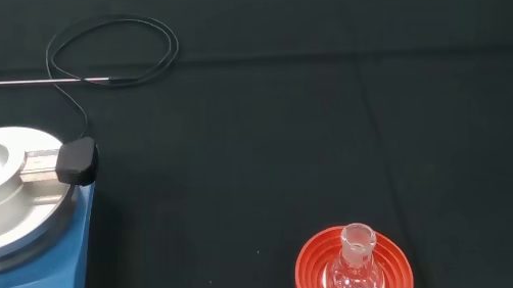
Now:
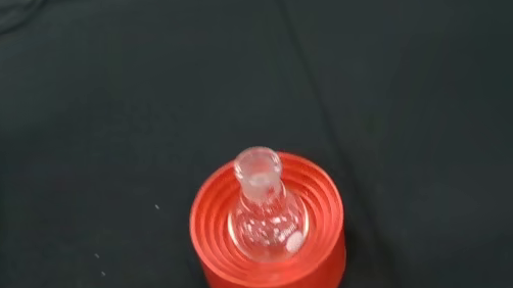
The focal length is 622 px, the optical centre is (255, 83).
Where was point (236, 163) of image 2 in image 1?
[343, 232]
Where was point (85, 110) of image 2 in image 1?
[203, 162]
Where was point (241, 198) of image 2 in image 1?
[339, 259]
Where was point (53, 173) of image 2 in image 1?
[177, 209]
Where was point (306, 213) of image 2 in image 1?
[383, 280]
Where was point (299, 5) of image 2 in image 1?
[382, 104]
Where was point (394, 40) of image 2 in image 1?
[460, 149]
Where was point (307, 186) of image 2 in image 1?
[385, 259]
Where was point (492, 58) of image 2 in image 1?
out of view
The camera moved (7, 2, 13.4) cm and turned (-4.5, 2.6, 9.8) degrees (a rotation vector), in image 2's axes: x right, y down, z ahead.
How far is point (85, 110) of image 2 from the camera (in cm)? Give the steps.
Same point in image 1: (203, 162)
Lens distortion: small
With the camera's turn undone = (203, 162) rotated by (4.5, -2.6, -9.8) degrees = (185, 123)
Shift in x = 185 - 85 = 100 px
Pixels from centre = 185 - 255 = -70 px
Depth = (focal length * move right - pixels from centre * move ahead) / shift = (622 * 7 - (-70) * 13.4) / 100 = (4354 - (-938)) / 100 = 5292 / 100 = 52.9 cm
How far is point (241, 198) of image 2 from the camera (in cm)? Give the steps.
Same point in image 1: (339, 259)
Lens distortion: small
With the camera's turn undone = (339, 259) rotated by (4.5, -2.6, -9.8) degrees = (333, 193)
Shift in x = 333 - 241 = 92 px
Pixels from centre = 333 - 255 = 78 px
Depth = (focal length * move right - pixels from centre * move ahead) / shift = (622 * 7 - 78 * 13.4) / 92 = (4354 - 1045.2) / 92 = 3308.8 / 92 = 36.0 cm
